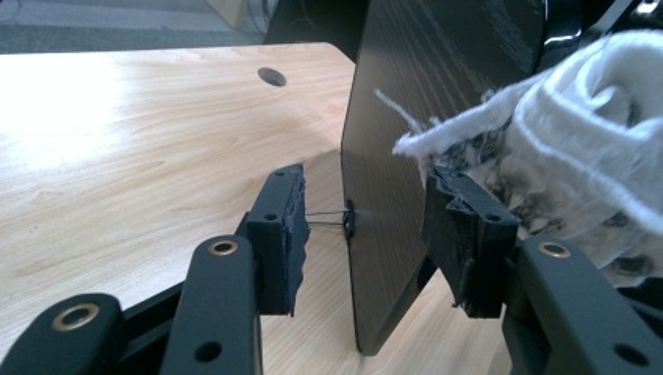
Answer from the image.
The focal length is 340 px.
The depth of the point at (446, 64) exceeds that of the cloth @ (580, 149) by 3.0 in.
The depth of the point at (480, 255) exceeds that of the point at (560, 310) by 0.9 in.
The depth of the point at (255, 164) exceeds that of the point at (147, 328) by 13.5 in.
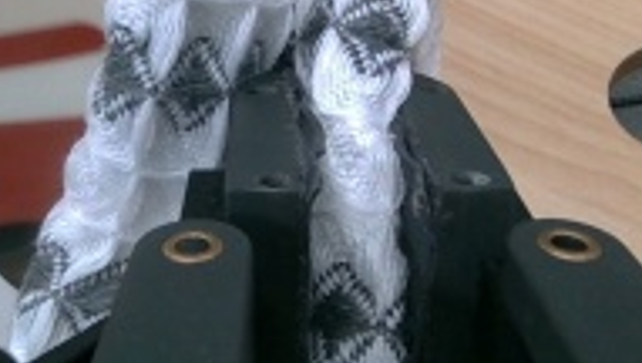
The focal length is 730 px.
The depth of the point at (344, 85) exceeds that of the point at (636, 341) by 1.1 in.
The depth of the point at (15, 250) exceeds that of the point at (388, 18) by 2.1 in.
